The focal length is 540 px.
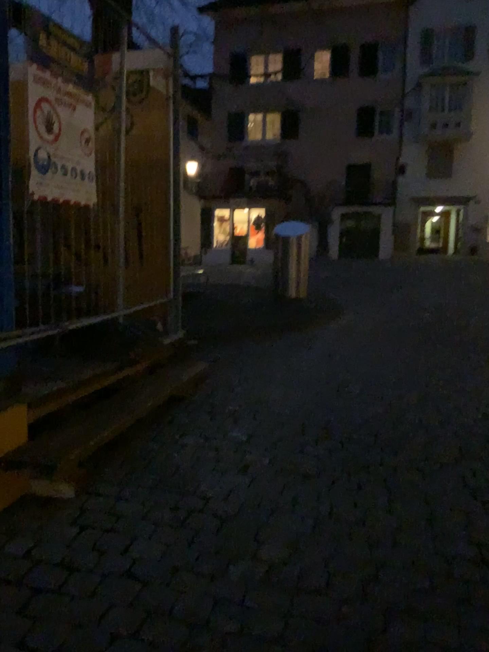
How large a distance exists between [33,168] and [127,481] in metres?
1.56

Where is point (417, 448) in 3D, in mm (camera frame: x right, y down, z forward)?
(1028, 764, 3205)

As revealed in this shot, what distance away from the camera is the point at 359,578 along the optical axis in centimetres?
203

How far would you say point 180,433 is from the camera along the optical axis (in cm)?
327

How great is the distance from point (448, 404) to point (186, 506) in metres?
2.32

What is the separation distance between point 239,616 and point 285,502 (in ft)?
2.54

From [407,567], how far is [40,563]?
54.8 inches

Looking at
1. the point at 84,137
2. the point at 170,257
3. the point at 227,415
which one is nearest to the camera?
the point at 84,137

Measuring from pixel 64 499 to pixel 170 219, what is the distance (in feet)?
8.25

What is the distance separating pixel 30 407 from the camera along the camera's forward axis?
2.61 meters

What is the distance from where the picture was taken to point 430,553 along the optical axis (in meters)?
2.21

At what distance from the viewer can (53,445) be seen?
243 centimetres

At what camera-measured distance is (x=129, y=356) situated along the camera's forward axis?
11.3 ft

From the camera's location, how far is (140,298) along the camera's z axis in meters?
3.85

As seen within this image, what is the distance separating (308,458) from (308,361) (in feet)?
6.22

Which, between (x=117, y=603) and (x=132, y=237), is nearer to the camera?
(x=117, y=603)

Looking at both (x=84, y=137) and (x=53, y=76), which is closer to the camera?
(x=53, y=76)

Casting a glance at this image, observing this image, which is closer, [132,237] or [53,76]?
[53,76]

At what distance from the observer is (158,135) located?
159 inches

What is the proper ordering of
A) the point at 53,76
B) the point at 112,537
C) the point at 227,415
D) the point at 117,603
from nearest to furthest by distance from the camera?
the point at 117,603 → the point at 112,537 → the point at 53,76 → the point at 227,415

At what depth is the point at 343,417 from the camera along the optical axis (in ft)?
11.9

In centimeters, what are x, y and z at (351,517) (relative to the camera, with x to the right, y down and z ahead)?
(49, 89, 244)

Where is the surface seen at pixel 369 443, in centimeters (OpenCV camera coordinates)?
(75, 74, 325)
